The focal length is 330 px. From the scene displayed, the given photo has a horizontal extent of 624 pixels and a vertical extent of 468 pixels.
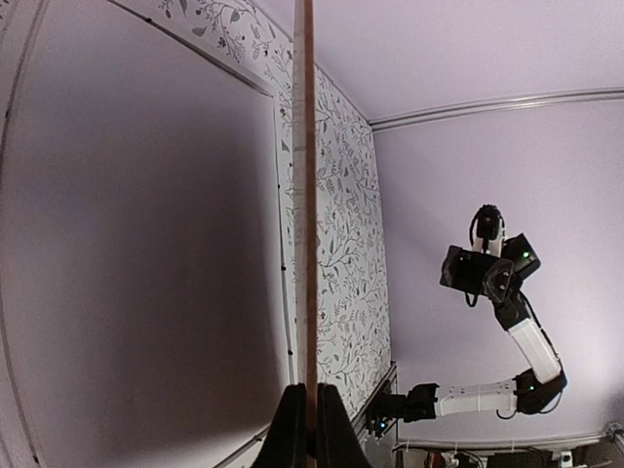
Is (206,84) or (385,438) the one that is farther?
(385,438)

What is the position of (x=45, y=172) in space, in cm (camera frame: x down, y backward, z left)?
(-3.7, -16.4, 16.9)

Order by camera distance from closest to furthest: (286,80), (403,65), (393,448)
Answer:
(286,80)
(403,65)
(393,448)

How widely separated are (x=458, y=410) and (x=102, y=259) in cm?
75.1

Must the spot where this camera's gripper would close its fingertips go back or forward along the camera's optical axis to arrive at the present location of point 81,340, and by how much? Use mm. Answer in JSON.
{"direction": "forward", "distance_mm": 82}

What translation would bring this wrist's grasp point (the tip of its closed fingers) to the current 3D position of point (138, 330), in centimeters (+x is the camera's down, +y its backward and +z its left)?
(2.4, -12.7, 12.9)

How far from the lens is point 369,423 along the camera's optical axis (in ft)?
2.217

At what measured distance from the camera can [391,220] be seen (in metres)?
0.969

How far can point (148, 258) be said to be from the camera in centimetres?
23.9

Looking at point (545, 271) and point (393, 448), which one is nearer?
point (545, 271)

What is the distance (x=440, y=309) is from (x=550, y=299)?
1.090ft

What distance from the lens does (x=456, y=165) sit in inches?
35.21

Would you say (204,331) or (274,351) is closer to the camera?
(204,331)

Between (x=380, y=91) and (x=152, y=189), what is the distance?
2.308 feet

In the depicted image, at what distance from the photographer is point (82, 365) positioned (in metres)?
0.172

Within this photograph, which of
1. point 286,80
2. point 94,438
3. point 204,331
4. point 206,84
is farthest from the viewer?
point 286,80

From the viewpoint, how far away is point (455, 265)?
0.494m

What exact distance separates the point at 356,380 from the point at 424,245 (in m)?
0.463

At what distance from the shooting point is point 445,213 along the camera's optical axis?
0.904 m

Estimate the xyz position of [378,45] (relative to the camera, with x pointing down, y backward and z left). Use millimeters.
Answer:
(-368, -587, -140)

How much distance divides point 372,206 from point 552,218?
0.526 meters

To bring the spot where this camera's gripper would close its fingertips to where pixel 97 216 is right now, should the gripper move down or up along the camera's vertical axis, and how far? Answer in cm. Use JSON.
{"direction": "up", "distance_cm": 6.1}

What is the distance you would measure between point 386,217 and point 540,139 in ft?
1.744

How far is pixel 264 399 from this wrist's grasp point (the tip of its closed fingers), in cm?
29.8

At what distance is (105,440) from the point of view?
0.564 ft

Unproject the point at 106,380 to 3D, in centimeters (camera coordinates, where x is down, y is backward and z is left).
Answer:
(10.6, -18.6, 14.1)

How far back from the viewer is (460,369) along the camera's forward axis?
0.851 metres
